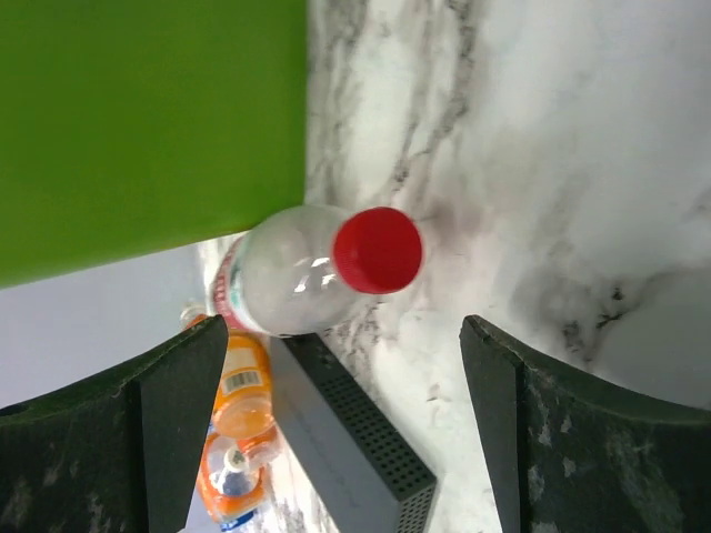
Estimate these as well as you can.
**Measured from the gripper fingertips, where does the bottle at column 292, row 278 sit? Use cm and the camera axes x right, y down, z forward, and give x, y, z.**
(-2.4, -1.6, 4.8)

**What are the coordinates, in cm, of the label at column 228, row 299 in a camera-centered frame with axes x right, y down, z forward?**
(-7.6, 1.7, 25.2)

